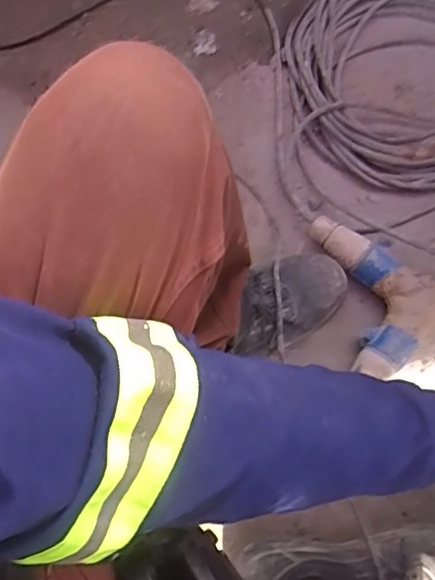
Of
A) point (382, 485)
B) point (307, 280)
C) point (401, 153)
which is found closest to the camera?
point (382, 485)

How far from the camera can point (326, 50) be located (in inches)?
35.68

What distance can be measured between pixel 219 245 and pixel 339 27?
72.1 centimetres

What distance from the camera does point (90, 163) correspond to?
0.894 ft

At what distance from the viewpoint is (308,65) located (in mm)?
893

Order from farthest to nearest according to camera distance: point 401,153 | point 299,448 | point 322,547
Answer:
point 401,153, point 322,547, point 299,448

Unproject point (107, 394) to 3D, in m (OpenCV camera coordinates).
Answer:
(-0.050, 0.047, 0.254)

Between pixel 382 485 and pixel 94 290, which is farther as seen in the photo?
pixel 382 485

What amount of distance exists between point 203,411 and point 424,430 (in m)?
0.160

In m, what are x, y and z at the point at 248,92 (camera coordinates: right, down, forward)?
(0.047, -0.308, 0.900)

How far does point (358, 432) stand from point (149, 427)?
0.459 ft

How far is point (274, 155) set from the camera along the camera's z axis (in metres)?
0.851

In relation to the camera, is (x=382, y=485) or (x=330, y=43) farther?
(x=330, y=43)

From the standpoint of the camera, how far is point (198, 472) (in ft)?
0.995

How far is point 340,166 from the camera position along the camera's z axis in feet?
2.806

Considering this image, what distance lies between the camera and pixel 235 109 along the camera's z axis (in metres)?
0.891

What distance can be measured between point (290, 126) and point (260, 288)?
0.959ft

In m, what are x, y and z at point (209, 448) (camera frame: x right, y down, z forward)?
(-0.005, 0.085, 0.307)

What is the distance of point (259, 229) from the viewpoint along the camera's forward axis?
0.827m

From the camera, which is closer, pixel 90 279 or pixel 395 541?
pixel 90 279

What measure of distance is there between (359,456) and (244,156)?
23.49 inches

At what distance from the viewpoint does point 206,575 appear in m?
0.366

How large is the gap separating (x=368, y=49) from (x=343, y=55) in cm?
4.1
